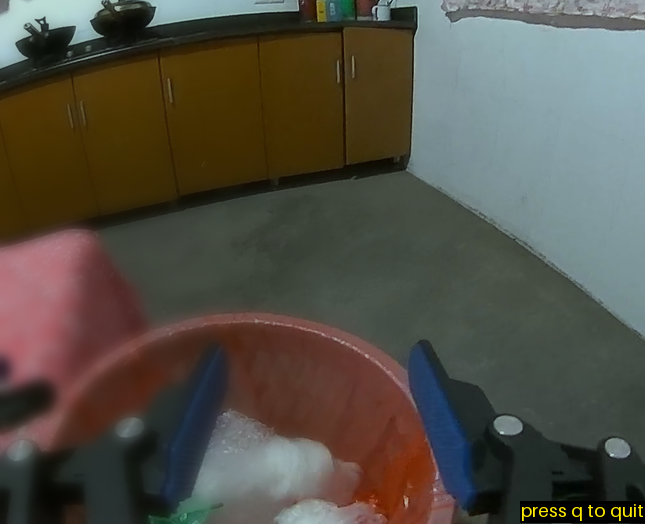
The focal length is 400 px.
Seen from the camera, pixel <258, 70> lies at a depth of 1.49 m.
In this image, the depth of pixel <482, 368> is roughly 0.88 m.
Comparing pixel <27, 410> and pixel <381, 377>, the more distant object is pixel <381, 377>.
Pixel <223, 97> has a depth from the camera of 1.50 m.
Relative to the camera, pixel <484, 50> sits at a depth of 1.24 m.
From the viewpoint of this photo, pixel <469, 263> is 1.27 m away.
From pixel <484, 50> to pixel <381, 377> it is 1.42 m.
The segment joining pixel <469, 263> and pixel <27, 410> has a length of 1.30 m.
